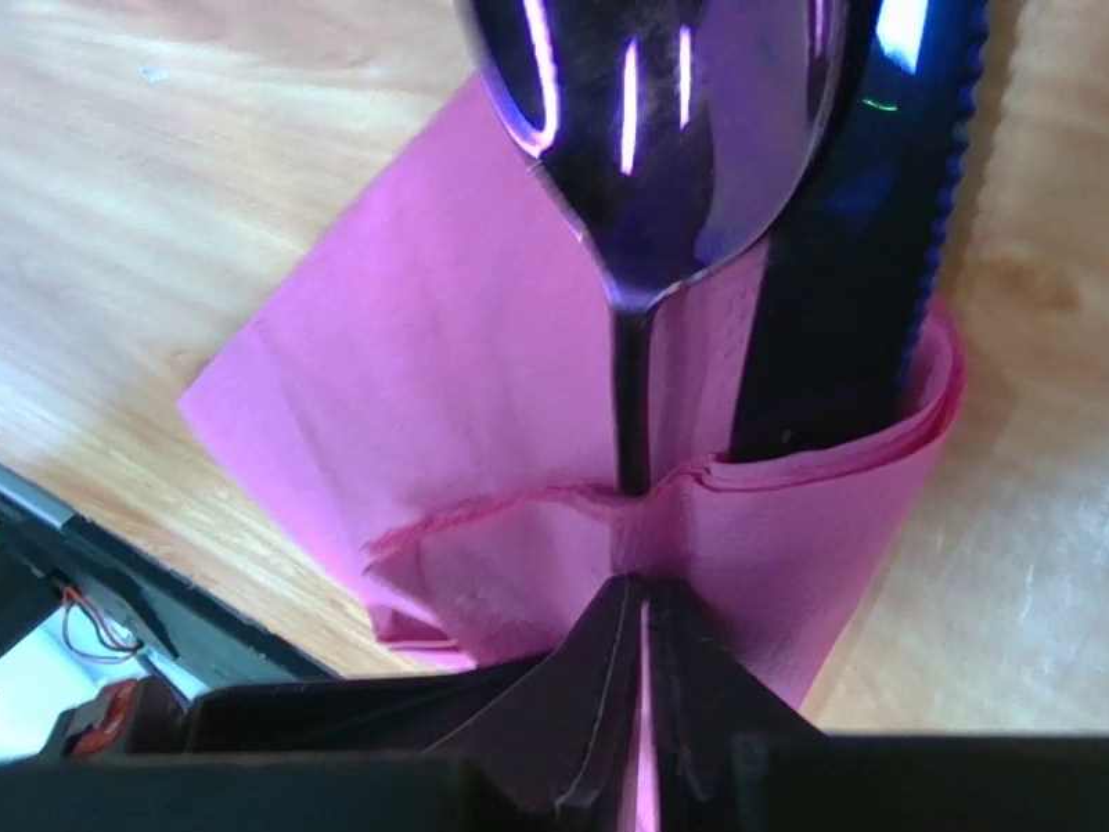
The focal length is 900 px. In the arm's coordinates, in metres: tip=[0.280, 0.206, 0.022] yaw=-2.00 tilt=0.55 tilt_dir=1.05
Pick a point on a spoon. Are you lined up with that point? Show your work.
Spoon: at (661, 94)
Going straight down, the gripper lands at: (670, 560)
Error right in the picture ≈ 0.007 m
Error up in the picture ≈ 0.087 m
Picture right, in the arm's axes = (cos(yaw), sin(yaw)) = (cos(-2.00), sin(-2.00)) = (-0.416, -0.909)
Picture up, in the arm's axes = (-sin(yaw), cos(yaw)) = (0.909, -0.416)
Move = error right × picture right + error up × picture up = 0.007 × (-0.416, -0.909) + 0.087 × (0.909, -0.416) = (0.076, -0.043) m
Target = tip + move = (0.280, 0.206) + (0.076, -0.043) = (0.356, 0.163) m
Length of the move = √(0.076² + (-0.043)²) = 0.087 m
Lined up (within 0.02 m)? 0.087 ≥ 0.02, so no
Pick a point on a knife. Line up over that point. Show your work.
Knife: at (857, 237)
Going straight down, the gripper lands at: (670, 560)
Error right in the picture ≈ 0.026 m
Error up in the picture ≈ 0.076 m
Picture right, in the arm's axes = (cos(yaw), sin(yaw)) = (cos(-2.00), sin(-2.00)) = (-0.416, -0.909)
Picture up, in the arm's axes = (-sin(yaw), cos(yaw)) = (0.909, -0.416)
Move = error right × picture right + error up × picture up = 0.026 × (-0.416, -0.909) + 0.076 × (0.909, -0.416) = (0.058, -0.055) m
Target = tip + move = (0.280, 0.206) + (0.058, -0.055) = (0.338, 0.151) m
Length of the move = √(0.058² + (-0.055)²) = 0.080 m
Lined up before moving (within 0.02 m)? 0.080 ≥ 0.02, so no
